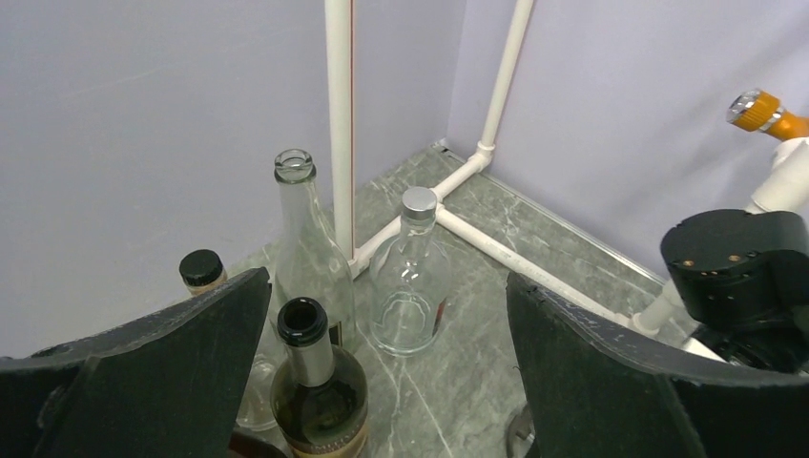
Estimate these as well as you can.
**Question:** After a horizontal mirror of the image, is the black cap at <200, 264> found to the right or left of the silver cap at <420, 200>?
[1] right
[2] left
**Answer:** 1

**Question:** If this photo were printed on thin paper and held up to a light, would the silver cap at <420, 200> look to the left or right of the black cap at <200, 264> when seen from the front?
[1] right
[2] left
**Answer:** 1

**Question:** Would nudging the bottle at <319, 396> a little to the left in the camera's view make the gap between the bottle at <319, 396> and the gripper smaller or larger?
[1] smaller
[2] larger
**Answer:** 2

